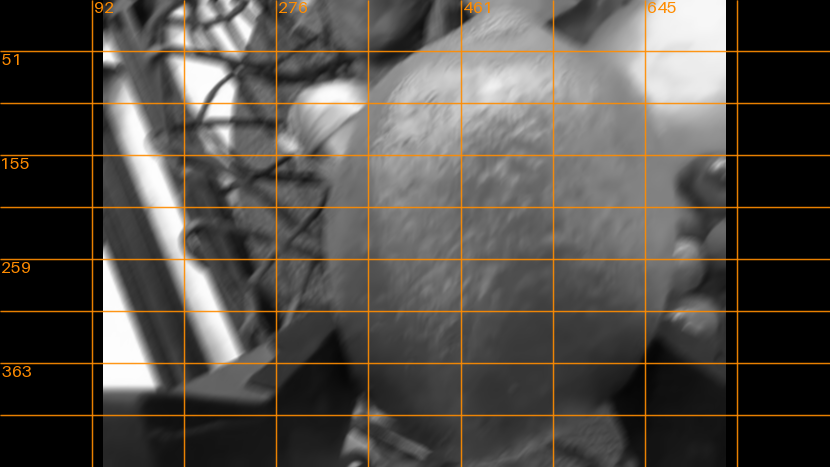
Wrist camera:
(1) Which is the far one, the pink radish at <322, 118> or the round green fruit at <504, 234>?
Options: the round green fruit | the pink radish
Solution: the pink radish
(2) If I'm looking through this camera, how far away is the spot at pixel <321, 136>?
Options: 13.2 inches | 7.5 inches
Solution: 7.5 inches
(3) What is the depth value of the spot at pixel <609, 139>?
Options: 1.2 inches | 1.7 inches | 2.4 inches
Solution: 2.4 inches
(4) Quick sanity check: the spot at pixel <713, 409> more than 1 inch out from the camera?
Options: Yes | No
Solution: Yes
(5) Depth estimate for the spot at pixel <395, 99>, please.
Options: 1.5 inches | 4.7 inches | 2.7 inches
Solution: 2.7 inches
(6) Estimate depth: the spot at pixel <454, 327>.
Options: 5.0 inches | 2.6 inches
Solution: 2.6 inches
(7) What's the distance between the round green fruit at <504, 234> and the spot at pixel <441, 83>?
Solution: 1.0 inches
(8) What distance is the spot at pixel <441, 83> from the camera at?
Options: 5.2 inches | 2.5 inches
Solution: 2.5 inches
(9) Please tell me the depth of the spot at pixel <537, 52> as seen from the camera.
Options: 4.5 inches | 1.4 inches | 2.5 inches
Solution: 2.5 inches
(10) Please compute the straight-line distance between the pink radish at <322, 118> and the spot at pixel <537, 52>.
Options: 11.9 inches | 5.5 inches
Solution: 5.5 inches
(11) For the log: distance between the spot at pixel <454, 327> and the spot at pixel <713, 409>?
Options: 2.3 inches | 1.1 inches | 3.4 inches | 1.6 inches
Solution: 1.6 inches
